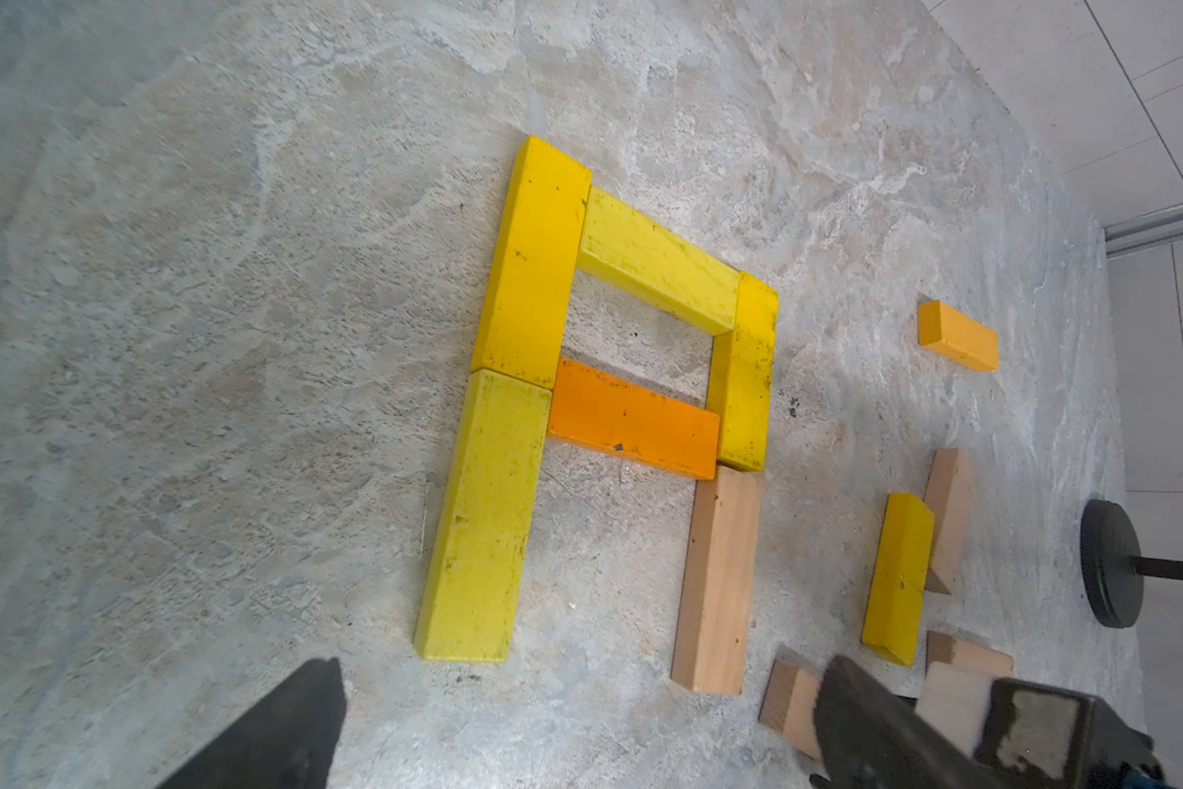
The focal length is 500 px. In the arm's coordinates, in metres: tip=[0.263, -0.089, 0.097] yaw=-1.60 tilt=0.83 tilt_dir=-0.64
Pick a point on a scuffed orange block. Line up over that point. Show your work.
Scuffed orange block: pixel (949, 333)
Spot straight below the gripper: (458, 603)
Gap right in the picture ≈ 0.339 m
Gap up in the picture ≈ 0.130 m
Picture right, in the arm's axes = (cos(yaw), sin(yaw)) = (cos(-1.60), sin(-1.60)) = (-0.029, -1.000)
Picture up, in the arm's axes = (-sin(yaw), cos(yaw)) = (1.000, -0.029)
Move = gap right × picture right + gap up × picture up = 0.339 × (-0.029, -1.000) + 0.130 × (1.000, -0.029) = (0.120, -0.343) m
Goal = tip + move = (0.263, -0.089) + (0.120, -0.343) = (0.383, -0.432) m
Length of the move = √(0.120² + (-0.343)²) = 0.363 m
Already lined up (within 0.02 m)? 0.363 ≥ 0.02, so no
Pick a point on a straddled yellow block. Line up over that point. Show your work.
Straddled yellow block: pixel (477, 560)
Spot straight below the gripper: (458, 603)
Gap right in the picture ≈ 0.007 m
Gap up in the picture ≈ 0.012 m
Picture right, in the arm's axes = (cos(yaw), sin(yaw)) = (cos(-1.60), sin(-1.60)) = (-0.029, -1.000)
Picture up, in the arm's axes = (-sin(yaw), cos(yaw)) = (1.000, -0.029)
Move = gap right × picture right + gap up × picture up = 0.007 × (-0.029, -1.000) + 0.012 × (1.000, -0.029) = (0.012, -0.007) m
Goal = tip + move = (0.263, -0.089) + (0.012, -0.007) = (0.275, -0.096) m
Length of the move = √(0.012² + (-0.007)²) = 0.014 m
Already lined up (within 0.02 m)? 0.014 < 0.02, so yes
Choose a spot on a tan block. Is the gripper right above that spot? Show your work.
Tan block: pixel (949, 497)
Spot straight below the gripper: (458, 603)
Gap right in the picture ≈ 0.319 m
Gap up in the picture ≈ 0.026 m
Picture right, in the arm's axes = (cos(yaw), sin(yaw)) = (cos(-1.60), sin(-1.60)) = (-0.029, -1.000)
Picture up, in the arm's axes = (-sin(yaw), cos(yaw)) = (1.000, -0.029)
Move = gap right × picture right + gap up × picture up = 0.319 × (-0.029, -1.000) + 0.026 × (1.000, -0.029) = (0.017, -0.320) m
Goal = tip + move = (0.263, -0.089) + (0.017, -0.320) = (0.280, -0.409) m
Length of the move = √(0.017² + (-0.320)²) = 0.320 m
Lined up (within 0.02 m)? 0.320 ≥ 0.02, so no
